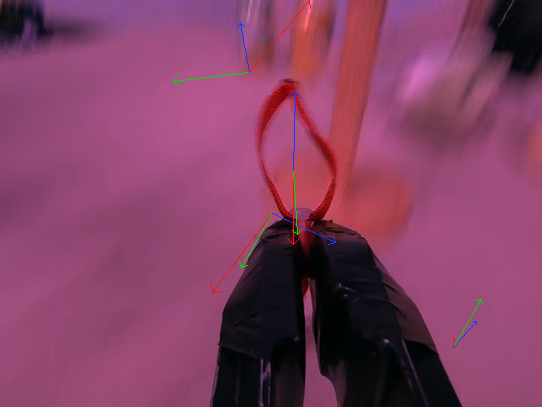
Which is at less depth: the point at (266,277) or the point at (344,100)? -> point at (266,277)
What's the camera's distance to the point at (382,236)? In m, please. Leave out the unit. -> 0.256
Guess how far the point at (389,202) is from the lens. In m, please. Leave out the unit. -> 0.275
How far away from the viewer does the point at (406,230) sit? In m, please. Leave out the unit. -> 0.264
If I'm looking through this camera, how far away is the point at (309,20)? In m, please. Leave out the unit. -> 0.480
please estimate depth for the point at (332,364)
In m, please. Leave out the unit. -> 0.066
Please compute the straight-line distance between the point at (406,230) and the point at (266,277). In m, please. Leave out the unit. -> 0.227
